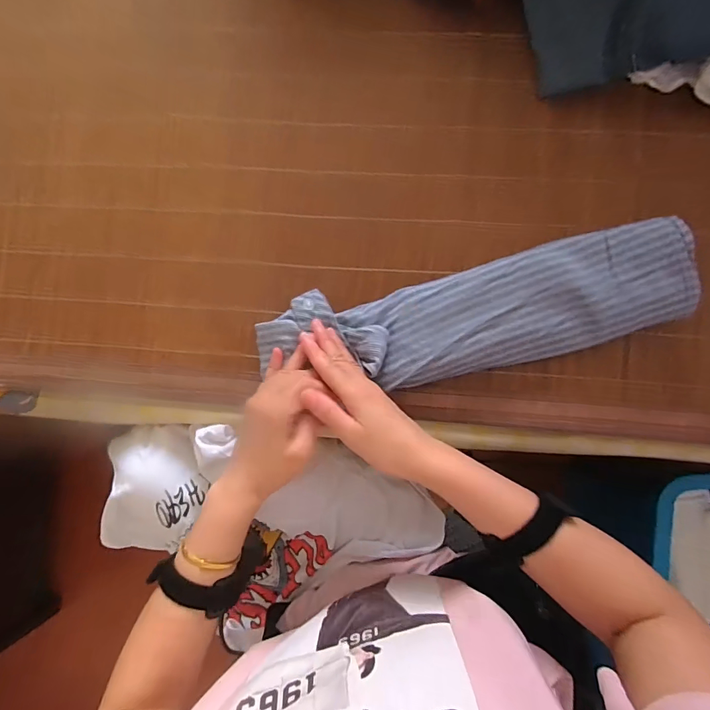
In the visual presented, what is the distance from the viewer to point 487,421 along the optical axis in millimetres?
412

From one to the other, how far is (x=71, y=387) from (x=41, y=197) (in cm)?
21.4

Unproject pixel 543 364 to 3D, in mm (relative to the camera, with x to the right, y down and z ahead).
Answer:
(188, 11, 401)

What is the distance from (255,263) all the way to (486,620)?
390 mm

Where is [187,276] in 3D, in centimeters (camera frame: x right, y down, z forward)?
(-17.9, -8.2, 43.5)

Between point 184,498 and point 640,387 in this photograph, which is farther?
point 184,498

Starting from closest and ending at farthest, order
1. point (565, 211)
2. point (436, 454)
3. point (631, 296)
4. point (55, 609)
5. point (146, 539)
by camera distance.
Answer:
point (436, 454) → point (631, 296) → point (565, 211) → point (146, 539) → point (55, 609)

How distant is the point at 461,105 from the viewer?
42.8 centimetres

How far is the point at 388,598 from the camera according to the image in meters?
0.351

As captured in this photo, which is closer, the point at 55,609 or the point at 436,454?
the point at 436,454

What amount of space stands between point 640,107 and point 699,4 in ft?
0.263

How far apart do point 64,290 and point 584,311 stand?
1.767 feet

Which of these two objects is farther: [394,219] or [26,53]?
[26,53]

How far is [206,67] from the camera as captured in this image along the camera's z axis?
452 millimetres

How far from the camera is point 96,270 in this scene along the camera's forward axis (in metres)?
0.446

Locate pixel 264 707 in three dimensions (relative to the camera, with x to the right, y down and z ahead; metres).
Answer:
(-0.061, 0.238, 0.254)

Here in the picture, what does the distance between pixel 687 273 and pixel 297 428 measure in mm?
362

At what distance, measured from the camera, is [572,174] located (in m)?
0.411

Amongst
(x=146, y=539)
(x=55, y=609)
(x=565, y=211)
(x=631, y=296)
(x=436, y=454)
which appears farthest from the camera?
(x=55, y=609)

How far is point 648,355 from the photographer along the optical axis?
392 mm

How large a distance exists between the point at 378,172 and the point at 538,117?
16.4 cm

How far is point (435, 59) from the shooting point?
43.2cm

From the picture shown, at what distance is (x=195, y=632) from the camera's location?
34.0 cm
